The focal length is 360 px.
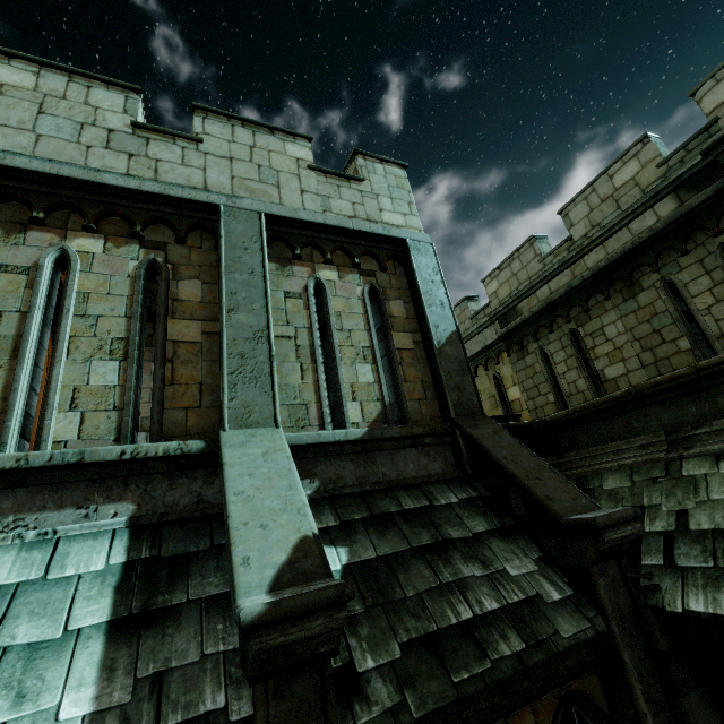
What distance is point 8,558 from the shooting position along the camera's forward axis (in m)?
2.94

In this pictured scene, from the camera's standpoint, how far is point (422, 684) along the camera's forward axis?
2705mm

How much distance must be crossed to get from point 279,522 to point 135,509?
5.48 feet

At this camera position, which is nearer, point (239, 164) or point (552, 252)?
point (239, 164)

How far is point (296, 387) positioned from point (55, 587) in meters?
2.90

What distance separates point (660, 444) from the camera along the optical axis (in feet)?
15.1

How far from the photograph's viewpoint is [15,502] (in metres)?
3.28

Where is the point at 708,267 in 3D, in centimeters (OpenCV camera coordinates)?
(653, -178, 681)

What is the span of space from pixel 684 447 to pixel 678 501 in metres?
0.71

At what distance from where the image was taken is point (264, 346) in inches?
183

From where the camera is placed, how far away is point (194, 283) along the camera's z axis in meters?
4.89

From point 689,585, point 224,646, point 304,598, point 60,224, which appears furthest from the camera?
point 60,224

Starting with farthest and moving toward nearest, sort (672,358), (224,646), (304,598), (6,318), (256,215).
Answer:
(672,358) > (256,215) > (6,318) > (224,646) > (304,598)

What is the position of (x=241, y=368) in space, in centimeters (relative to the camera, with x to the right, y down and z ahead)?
(-147, 8, 440)

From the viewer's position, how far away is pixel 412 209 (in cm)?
716

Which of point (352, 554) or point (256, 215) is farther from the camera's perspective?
point (256, 215)

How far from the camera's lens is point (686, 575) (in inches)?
137

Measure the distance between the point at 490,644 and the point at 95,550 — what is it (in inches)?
137

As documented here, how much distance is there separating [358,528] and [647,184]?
351 inches

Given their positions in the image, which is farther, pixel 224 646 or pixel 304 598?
pixel 224 646

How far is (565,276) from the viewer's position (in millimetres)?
9195

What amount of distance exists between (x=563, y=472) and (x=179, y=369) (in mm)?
5740

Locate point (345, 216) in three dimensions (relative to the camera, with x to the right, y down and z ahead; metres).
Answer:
(-0.29, -2.55, 6.36)
